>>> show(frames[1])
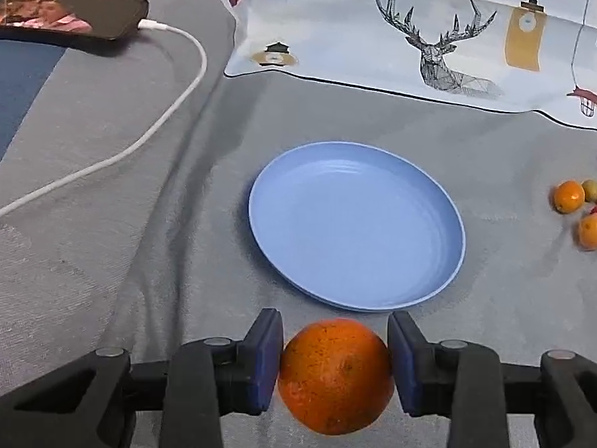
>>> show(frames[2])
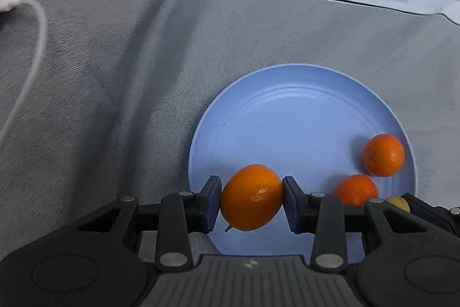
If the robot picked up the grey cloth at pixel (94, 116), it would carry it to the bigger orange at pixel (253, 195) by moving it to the right in the frame.
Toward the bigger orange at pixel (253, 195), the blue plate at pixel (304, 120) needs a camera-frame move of 2 inches left, 1 inch down and 4 inches back.
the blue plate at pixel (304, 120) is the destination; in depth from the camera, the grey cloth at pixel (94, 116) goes farther
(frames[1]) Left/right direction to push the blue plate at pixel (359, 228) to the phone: left.
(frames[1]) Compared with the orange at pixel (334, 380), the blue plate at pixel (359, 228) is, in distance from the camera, farther.
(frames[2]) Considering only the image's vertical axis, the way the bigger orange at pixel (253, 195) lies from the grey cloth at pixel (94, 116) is down.
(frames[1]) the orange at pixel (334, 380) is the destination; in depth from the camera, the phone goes closer
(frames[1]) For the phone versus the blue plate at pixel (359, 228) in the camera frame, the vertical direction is up.
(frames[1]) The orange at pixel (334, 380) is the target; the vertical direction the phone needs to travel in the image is down.
